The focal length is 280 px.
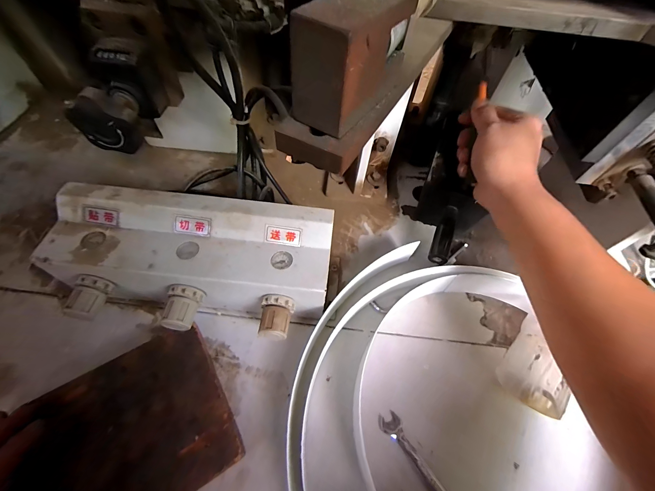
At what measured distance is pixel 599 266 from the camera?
0.730ft

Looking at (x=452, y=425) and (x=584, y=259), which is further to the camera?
(x=452, y=425)

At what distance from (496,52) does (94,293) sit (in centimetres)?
65.2

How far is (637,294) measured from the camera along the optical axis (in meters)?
0.209

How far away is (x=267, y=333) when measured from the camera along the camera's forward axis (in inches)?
11.32

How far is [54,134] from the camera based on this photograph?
0.543 m

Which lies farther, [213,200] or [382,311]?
[382,311]

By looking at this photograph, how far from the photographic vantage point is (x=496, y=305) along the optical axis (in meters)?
0.380

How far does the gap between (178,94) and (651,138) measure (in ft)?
1.682

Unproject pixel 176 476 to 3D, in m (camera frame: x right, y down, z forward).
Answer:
(-0.131, 0.202, 0.247)

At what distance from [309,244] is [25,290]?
36.9 centimetres

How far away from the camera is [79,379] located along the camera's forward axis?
0.954 ft

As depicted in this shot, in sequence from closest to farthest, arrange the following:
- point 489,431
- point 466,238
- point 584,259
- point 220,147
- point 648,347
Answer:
point 648,347 < point 584,259 < point 489,431 < point 466,238 < point 220,147

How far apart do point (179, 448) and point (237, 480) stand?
0.062 meters

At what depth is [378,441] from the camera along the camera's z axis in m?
0.286

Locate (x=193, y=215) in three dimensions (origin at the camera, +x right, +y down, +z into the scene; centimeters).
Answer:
(-14.8, -3.3, 31.4)

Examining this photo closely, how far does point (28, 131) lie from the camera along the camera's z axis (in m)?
0.558

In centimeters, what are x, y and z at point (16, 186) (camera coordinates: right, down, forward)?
(-52.4, -10.0, 47.8)

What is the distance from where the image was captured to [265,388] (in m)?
0.309

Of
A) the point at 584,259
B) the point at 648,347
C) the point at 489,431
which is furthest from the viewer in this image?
the point at 489,431

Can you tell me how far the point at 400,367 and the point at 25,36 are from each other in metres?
0.835

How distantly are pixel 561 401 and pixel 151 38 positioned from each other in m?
0.537
